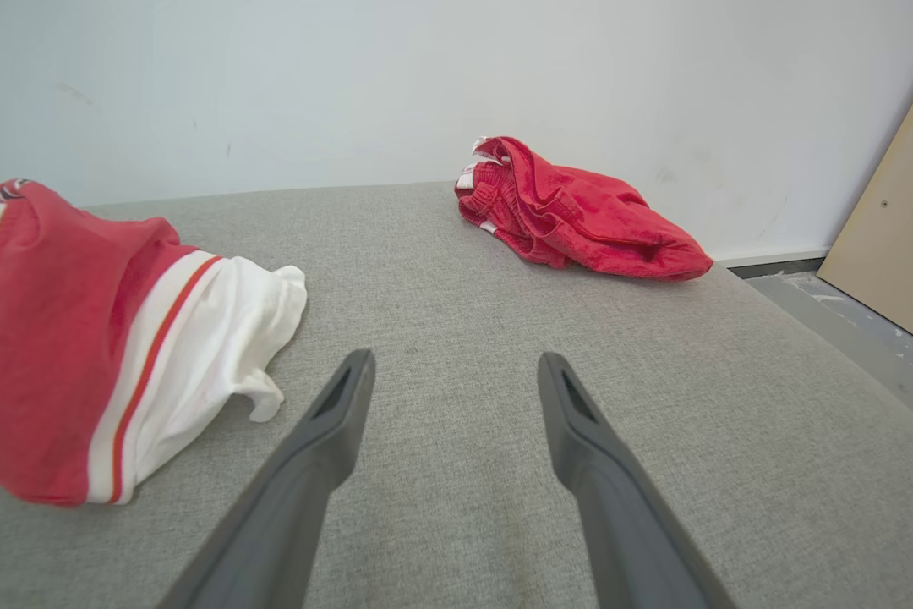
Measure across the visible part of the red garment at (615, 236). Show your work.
Physical span ≈ 20.8 cm
Edge pixels: (461, 176), (705, 272)
Apparent span = √((705 − 461)² + (272 − 176)²) = 262 px
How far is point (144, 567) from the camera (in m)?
0.141
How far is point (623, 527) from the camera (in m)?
0.065
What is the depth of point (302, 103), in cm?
56.1
